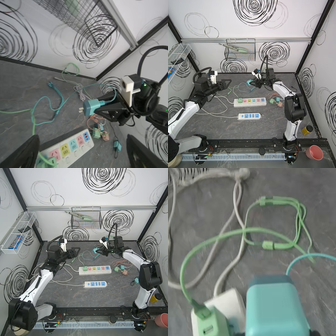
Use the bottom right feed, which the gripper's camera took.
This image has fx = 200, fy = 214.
<question>Pixel (222, 304) to pixel (225, 308), how far? Report lengths in centimeters. Digits only.</question>
<answer>0.9</answer>
<question>How far from the camera would you say pixel (302, 216) is? Report lengths in centimeters. Digits only.</question>
<answer>42.3</answer>
<question>Pixel (222, 304) is how far from the camera? Report lengths in centimeters. Digits only.</question>
<answer>33.0</answer>
